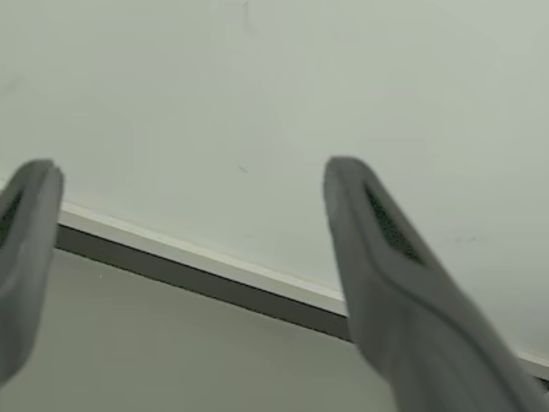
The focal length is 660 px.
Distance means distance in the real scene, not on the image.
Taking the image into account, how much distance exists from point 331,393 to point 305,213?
23.3 cm

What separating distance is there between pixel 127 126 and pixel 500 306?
0.555 metres

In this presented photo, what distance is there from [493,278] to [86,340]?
0.524 metres

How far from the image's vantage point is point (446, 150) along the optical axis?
77.7cm

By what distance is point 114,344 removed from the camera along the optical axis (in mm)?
759

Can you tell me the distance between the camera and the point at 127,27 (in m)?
0.649

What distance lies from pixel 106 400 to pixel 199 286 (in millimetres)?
214

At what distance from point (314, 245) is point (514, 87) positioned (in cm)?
29.7

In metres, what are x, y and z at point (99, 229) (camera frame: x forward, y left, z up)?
(0.793, 0.215, -0.029)

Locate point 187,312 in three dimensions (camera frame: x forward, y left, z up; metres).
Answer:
(0.849, 0.112, -0.135)

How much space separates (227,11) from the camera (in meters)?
0.649

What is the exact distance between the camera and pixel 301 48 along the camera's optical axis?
683 mm

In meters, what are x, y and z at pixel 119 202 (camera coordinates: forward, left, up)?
(0.784, 0.189, 0.004)

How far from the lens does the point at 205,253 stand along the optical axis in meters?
0.837

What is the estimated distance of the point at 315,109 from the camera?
728 mm

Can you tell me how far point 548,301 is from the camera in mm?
941

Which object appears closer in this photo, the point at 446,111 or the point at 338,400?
the point at 446,111

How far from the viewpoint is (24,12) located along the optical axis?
628 millimetres

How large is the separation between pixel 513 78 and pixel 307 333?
425 millimetres
